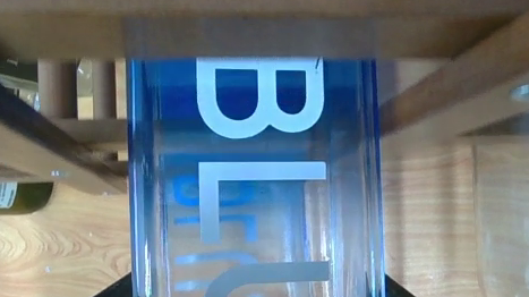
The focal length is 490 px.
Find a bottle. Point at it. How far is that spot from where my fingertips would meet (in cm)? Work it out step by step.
Where the fingertips would meet: pixel (261, 284), depth ≈ 14.9 cm
Bottle: pixel (254, 135), depth ≈ 10.5 cm
Forward = object depth − fingertip depth = 10.5 − 14.9 = -4.4 cm
Right of the fingertips ≈ 0.0 cm
Down from the fingertips ≈ -3.8 cm
Straight-line distance = √(forward² + right² + down²) = √((-4.4)² + 0.0² + (-3.8)²) = 5.8 cm
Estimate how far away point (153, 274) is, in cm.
10.3
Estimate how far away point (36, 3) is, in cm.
6.6
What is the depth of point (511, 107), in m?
0.096
